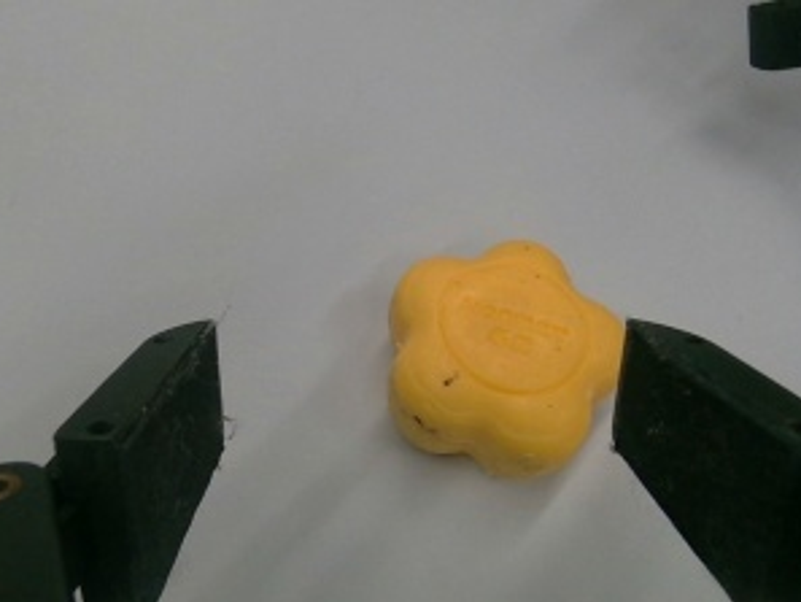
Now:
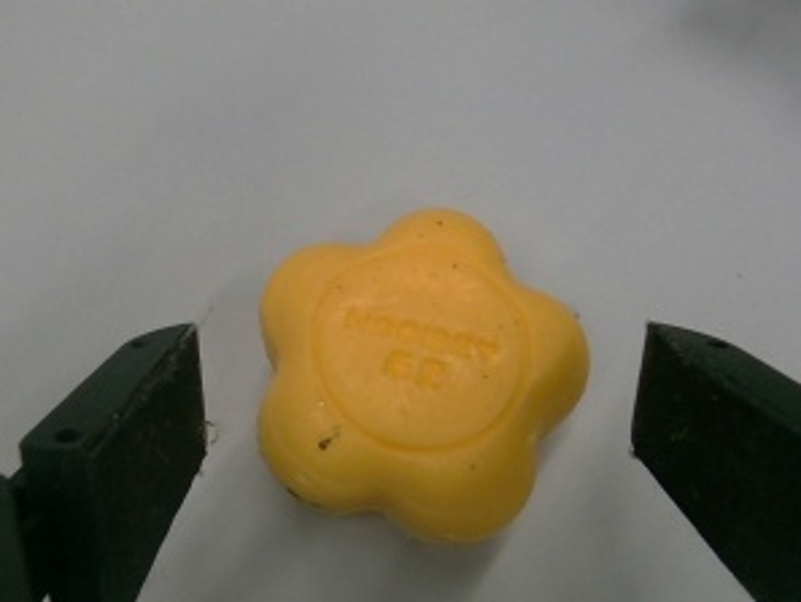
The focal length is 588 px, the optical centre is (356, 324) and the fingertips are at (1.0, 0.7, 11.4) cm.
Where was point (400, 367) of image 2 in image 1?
[500, 338]
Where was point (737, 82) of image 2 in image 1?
[742, 176]
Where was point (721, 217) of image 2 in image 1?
[728, 273]
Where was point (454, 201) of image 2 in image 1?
[531, 237]
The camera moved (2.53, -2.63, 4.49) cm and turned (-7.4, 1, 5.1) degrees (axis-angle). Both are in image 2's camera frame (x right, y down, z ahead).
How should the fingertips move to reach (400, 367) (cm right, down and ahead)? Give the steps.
In image 1: (500, 338)
Lens distortion: small
Corrected for the turn = (500, 338) rotated by (7.4, -1, -5.1) degrees = (487, 250)
Parallax in y = 250 - 367 = -117 px
Pixels from centre = 250 - 324 = -74 px
Depth = (focal length · move down - pixels from centre · move ahead) / parallax = (588 · (-2.63) - (-74) · 4.49) / (-117) = (-1546.44 - (-332.26)) / (-117) = -1214.18 / (-117) = 10.4 cm
Right of the camera = (x - centre x) · depth / focal length = (400 - 356) · 10.4 / 588 = 0.8 cm
Down from the camera = (y - centre y) · depth / focal length = (367 - 324) · 10.4 / 588 = 0.8 cm
From the fingertips = (right, down, depth) - fingertips = (0.8, 0.8, 10.4) - (1.0, 0.7, 11.4) = (-0.2, 0.1, -1.0) cm
Between the fingers? yes
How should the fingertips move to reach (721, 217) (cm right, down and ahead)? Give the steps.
In image 1: (728, 273)
Lens distortion: small
Corrected for the turn = (728, 273) rotated by (7.4, -1, -5.1) degrees = (713, 163)
Parallax in y = 163 - 217 = -54 px
Pixels from centre = 163 - 324 = -161 px
Depth = (focal length · move down - pixels from centre · move ahead) / parallax = (588 · (-2.63) - (-161) · 4.49) / (-54) = (-1546.44 - (-722.89)) / (-54) = -823.55 / (-54) = 15.3 cm
Right of the camera = (x - centre x) · depth / focal length = (721 - 356) · 15.3 / 588 = 9.5 cm
Down from the camera = (y - centre y) · depth / focal length = (217 - 324) · 15.3 / 588 = -2.8 cm
From the fingertips = (right, down, depth) - fingertips = (9.5, -2.8, 15.3) - (1.0, 0.7, 11.4) = (8.5, -3.5, 3.9) cm
Between the fingers? no
